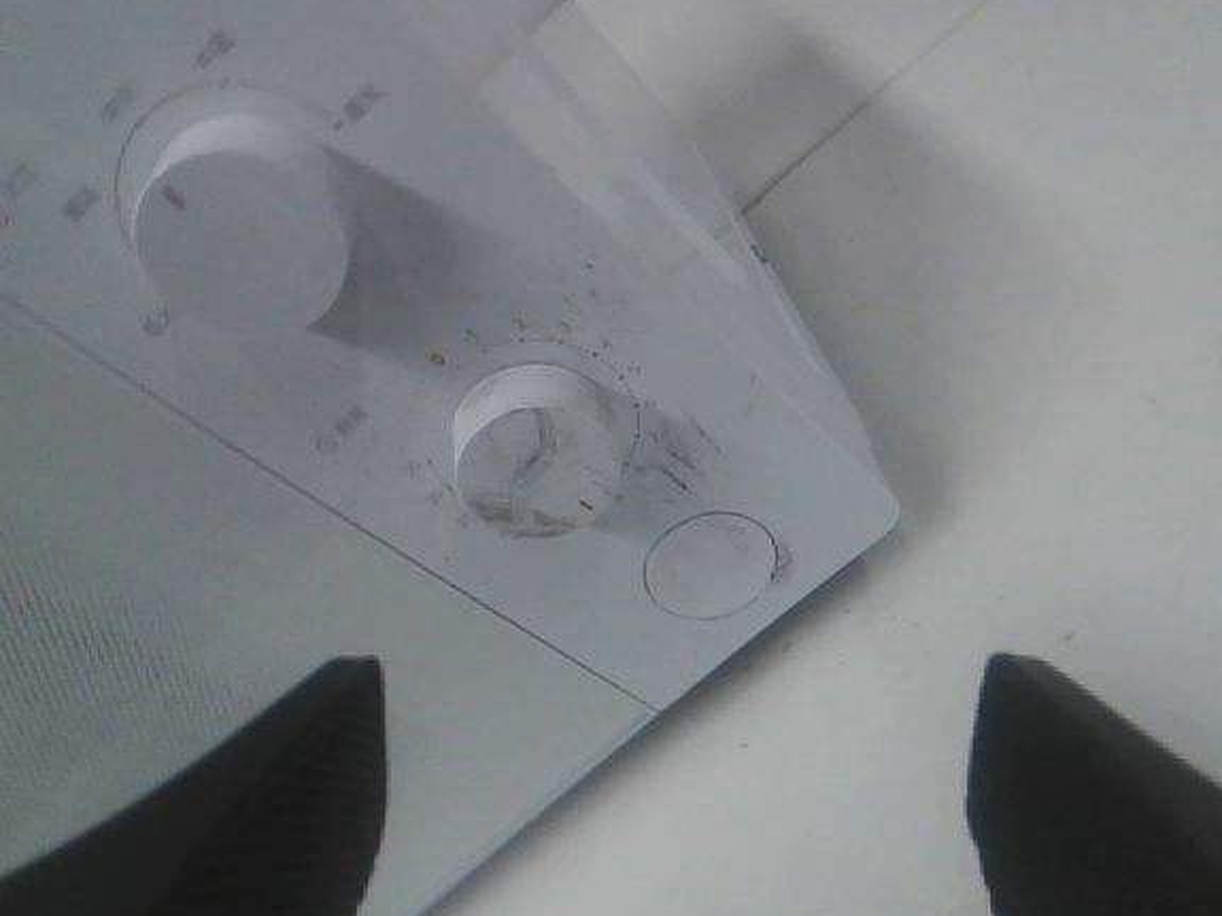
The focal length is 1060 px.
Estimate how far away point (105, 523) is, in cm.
24.0
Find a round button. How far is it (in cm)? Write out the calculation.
Pixel: (710, 566)
Endpoints: (647, 566), (776, 566)
Span in the image = 776 - 647 = 129 px
True span ≈ 3.4 cm
Depth = focal length * true span / span in the image = 1060 * 3.4 / 129 = 27.9 cm
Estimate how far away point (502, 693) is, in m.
0.288
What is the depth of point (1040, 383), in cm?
30.0
